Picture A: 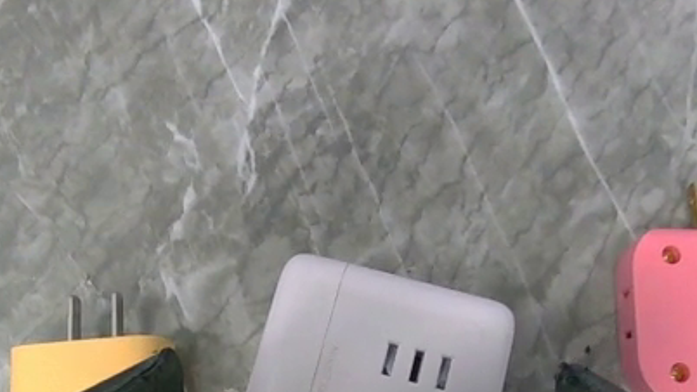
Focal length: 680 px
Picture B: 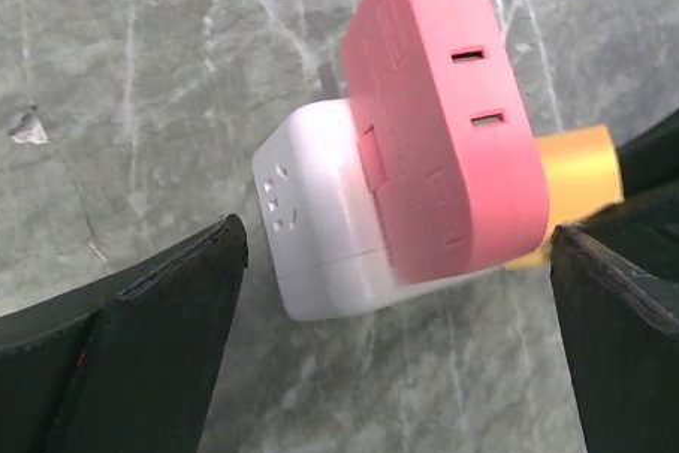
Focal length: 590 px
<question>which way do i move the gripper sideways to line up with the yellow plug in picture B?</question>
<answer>Right</answer>
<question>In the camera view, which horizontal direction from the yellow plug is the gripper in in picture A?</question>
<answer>Right</answer>
